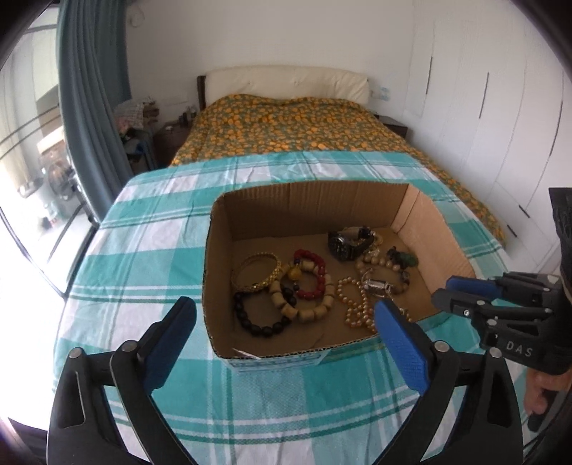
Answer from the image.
between the surface at column 227, row 423 and the surface at column 334, row 72 which is further from camera
A) the surface at column 334, row 72
B) the surface at column 227, row 423
Answer: A
how far away is the surface at column 295, row 212 from the camera in this shot
A) 0.159 metres
B) 0.316 metres
Answer: B
Tell me how much more distant the surface at column 159, row 130 is than the surface at column 229, row 244.
A) 12.271 metres
B) 3.046 metres
C) 1.518 metres
D) 6.114 metres
Answer: C
does the surface at column 294, row 257 sit further than 0.2 metres away from the lens
A) No
B) Yes
Answer: B
Estimate the real-world distance between the surface at column 159, row 130 and the surface at column 229, row 244.
A) 2.228 metres
B) 1.112 metres
C) 0.555 metres
Answer: A
camera to the surface at column 364, row 401 distance pls
A) 0.374 metres
B) 0.081 metres
C) 0.174 metres
D) 0.038 metres
Answer: C
